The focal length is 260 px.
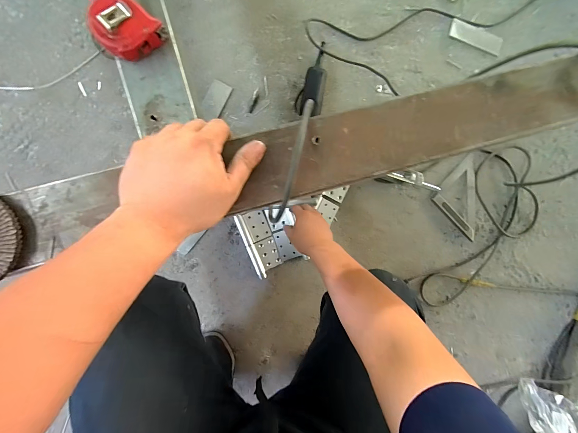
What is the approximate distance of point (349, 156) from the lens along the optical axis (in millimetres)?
286

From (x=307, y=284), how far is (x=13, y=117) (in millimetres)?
858

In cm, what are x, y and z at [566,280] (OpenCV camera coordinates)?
(83.9, 19.3, 79.4)

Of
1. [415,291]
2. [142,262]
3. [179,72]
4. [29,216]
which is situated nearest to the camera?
[142,262]

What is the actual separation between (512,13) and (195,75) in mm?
916

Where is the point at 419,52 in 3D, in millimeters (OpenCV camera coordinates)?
(364, -458, 735)

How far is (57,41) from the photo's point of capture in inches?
26.04

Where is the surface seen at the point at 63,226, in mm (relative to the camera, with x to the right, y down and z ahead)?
(-228, 11, 265)

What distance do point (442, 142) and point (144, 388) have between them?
48.2 centimetres

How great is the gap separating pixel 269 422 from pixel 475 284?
70.8cm

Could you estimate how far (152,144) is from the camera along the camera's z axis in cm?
24.1

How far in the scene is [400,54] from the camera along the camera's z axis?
726mm

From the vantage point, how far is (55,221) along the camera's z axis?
0.869 ft

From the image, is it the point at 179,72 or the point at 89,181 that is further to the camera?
the point at 179,72

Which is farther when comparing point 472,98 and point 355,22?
point 355,22

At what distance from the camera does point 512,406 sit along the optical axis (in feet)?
2.530

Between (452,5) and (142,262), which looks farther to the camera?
(452,5)

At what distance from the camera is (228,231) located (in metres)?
0.692

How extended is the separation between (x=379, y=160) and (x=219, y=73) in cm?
56.8

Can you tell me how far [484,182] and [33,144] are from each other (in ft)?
3.985

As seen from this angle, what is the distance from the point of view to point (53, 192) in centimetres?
26.5

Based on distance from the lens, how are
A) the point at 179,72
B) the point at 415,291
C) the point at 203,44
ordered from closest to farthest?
the point at 179,72
the point at 203,44
the point at 415,291

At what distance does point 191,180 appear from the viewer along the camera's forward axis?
0.736 feet
